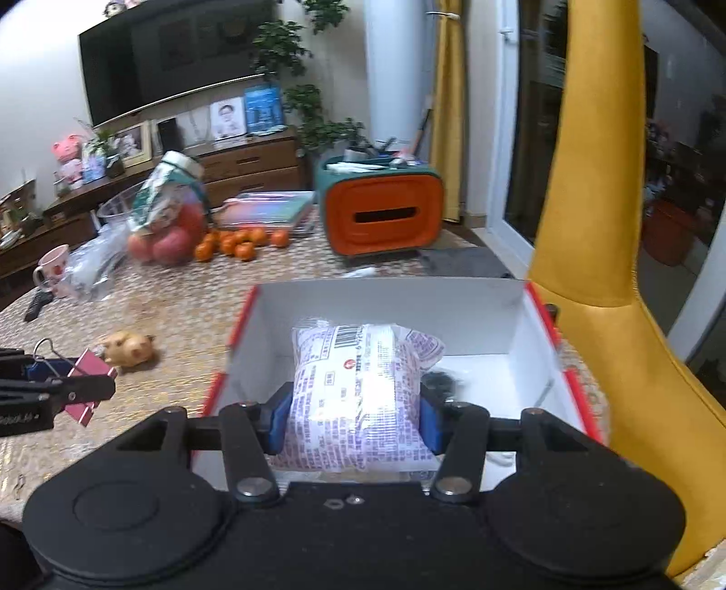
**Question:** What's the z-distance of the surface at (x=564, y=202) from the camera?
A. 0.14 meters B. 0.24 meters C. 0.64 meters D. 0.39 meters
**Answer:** D. 0.39 meters

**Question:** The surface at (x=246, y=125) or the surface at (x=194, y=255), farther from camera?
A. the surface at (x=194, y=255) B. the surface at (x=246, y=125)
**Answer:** B. the surface at (x=246, y=125)

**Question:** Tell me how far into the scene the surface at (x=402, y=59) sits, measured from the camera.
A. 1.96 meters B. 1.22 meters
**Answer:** B. 1.22 meters

